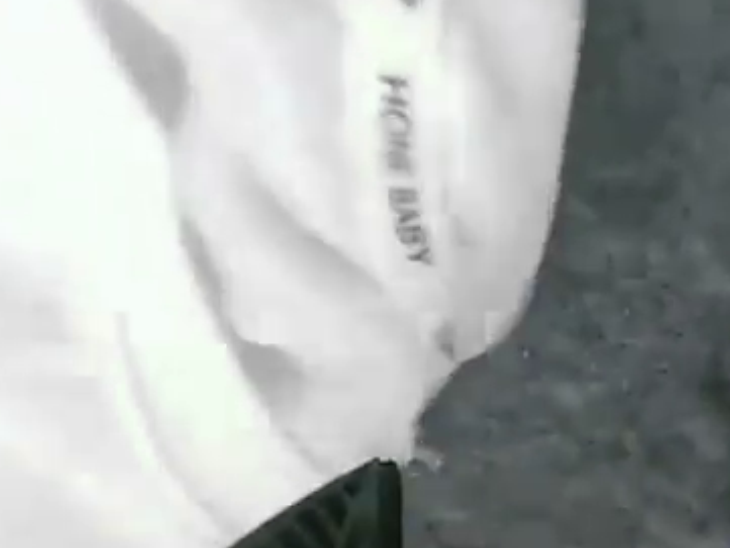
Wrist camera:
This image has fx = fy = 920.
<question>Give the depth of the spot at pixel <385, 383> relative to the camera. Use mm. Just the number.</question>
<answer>162</answer>
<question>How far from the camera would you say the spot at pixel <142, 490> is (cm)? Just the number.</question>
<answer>18.3</answer>
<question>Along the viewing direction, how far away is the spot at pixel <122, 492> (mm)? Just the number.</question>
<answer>184</answer>
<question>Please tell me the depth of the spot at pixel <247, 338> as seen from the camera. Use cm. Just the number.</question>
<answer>16.3</answer>
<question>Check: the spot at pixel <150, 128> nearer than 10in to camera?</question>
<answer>yes</answer>
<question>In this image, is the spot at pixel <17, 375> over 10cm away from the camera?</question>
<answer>yes</answer>
